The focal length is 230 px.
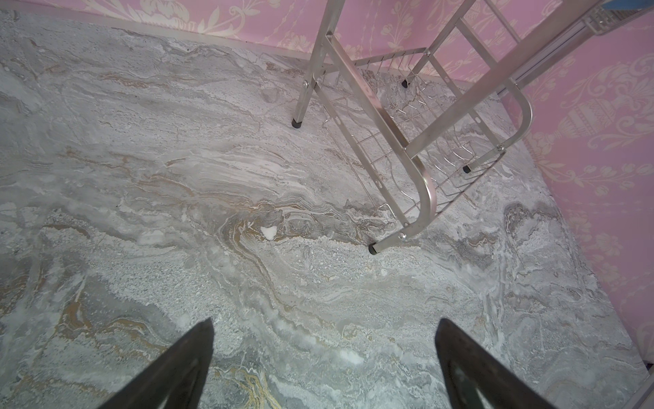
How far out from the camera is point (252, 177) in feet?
1.061

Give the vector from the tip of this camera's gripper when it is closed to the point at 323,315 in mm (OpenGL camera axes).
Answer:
(0, -86, -198)

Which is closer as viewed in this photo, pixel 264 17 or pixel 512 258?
pixel 264 17

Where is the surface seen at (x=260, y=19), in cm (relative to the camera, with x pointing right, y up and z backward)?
(-11.4, 30.0, -40.8)

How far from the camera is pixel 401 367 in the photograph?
0.303 meters

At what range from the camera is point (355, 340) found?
295 millimetres

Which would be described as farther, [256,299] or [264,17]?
[264,17]

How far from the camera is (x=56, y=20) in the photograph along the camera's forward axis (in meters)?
0.307

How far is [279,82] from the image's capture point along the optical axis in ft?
1.333

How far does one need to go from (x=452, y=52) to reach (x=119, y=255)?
744mm

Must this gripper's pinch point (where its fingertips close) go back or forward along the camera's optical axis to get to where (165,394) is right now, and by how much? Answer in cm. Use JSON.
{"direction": "back", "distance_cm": 2.8}

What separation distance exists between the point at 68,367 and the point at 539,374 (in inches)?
24.18

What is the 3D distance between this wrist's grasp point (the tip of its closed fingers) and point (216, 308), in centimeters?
20.7

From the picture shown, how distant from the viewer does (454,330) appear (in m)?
0.086

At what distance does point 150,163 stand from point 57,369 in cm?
19.8

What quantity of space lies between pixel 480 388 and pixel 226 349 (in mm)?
249

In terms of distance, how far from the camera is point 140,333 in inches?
8.77

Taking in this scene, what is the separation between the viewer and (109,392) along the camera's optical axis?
20.2cm

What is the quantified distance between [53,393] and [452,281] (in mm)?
481

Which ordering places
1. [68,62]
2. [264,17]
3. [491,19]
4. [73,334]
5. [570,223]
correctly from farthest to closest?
[570,223]
[491,19]
[264,17]
[68,62]
[73,334]

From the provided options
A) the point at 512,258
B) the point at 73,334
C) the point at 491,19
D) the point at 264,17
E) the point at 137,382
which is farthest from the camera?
the point at 491,19

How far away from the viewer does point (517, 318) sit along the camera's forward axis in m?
0.403

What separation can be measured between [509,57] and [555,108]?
0.720 metres

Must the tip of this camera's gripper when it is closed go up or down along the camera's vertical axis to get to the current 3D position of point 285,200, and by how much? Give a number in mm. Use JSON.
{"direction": "up", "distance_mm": 50}

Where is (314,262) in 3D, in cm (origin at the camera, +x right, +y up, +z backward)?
(-1.4, -7.9, -31.3)

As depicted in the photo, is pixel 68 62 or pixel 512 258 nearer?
pixel 68 62

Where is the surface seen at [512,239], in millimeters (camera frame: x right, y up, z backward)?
(388, -75, -475)
